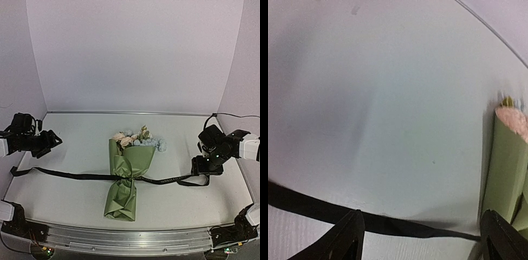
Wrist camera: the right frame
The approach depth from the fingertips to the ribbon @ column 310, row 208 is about 4.9 cm.
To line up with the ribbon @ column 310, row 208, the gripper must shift left.
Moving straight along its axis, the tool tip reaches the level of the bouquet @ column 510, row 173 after 16.5 cm.
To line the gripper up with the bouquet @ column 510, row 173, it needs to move 14.7 cm right.
